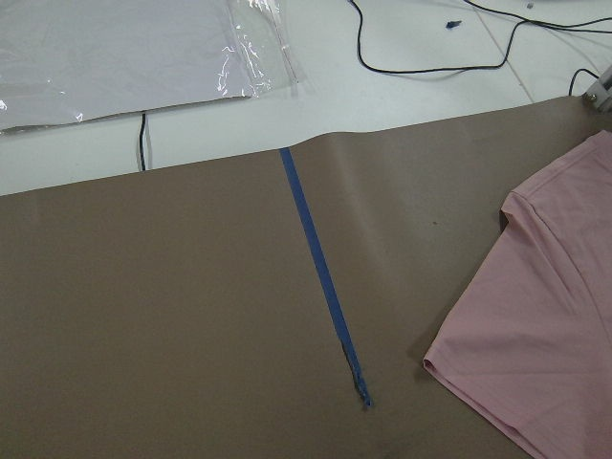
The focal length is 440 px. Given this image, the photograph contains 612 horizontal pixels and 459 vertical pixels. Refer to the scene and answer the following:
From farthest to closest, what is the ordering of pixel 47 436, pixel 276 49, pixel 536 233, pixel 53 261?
1. pixel 276 49
2. pixel 536 233
3. pixel 53 261
4. pixel 47 436

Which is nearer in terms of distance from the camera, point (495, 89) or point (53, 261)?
point (53, 261)

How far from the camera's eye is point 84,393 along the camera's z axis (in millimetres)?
336

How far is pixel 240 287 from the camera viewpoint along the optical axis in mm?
384

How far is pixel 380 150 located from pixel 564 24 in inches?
20.91

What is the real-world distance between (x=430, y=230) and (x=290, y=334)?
0.552 ft

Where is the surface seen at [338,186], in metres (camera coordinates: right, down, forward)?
(0.032, -0.045, 0.438)

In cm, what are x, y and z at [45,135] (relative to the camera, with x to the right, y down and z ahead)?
(-32.5, -12.1, 55.3)

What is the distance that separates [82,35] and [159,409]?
54.5cm

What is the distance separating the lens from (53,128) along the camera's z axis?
21.99 inches

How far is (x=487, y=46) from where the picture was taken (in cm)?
70.6

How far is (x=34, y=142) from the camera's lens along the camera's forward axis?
0.55 m

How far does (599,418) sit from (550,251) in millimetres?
150

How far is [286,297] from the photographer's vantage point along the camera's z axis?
1.261 feet

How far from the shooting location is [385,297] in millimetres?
393

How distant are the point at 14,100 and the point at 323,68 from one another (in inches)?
16.32

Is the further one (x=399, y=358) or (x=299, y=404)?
(x=399, y=358)

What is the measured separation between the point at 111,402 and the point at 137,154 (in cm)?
32.0

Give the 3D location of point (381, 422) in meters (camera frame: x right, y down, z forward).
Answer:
(0.058, 0.148, 0.347)

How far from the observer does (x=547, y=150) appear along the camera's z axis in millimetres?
485

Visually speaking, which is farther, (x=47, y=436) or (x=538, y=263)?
(x=538, y=263)

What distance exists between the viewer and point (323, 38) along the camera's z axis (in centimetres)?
67.7

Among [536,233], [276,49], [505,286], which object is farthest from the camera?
[276,49]
